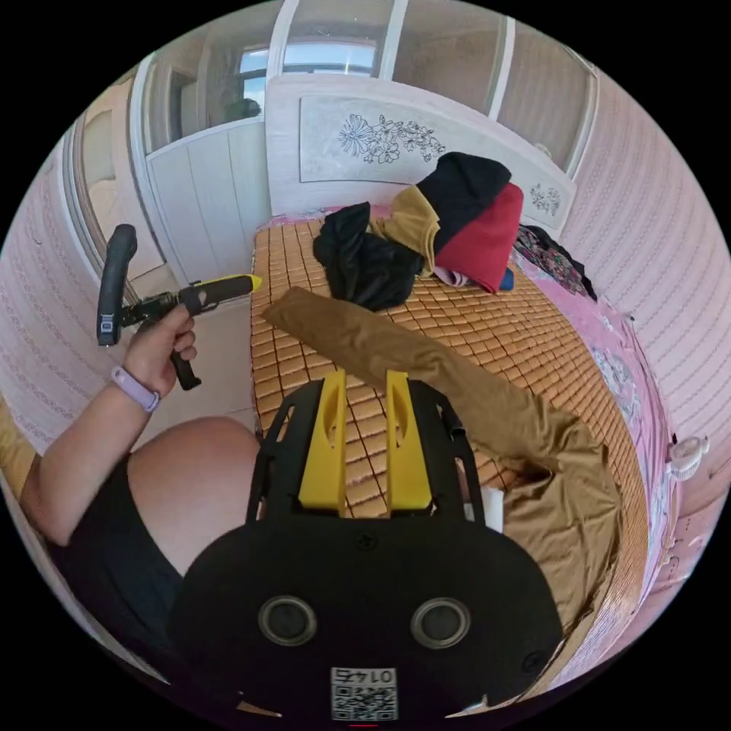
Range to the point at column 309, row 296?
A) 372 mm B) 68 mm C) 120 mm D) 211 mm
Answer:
A) 372 mm
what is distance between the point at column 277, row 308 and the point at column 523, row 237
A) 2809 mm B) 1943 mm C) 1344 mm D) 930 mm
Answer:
D) 930 mm
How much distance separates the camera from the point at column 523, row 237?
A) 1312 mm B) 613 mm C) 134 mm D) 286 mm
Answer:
B) 613 mm
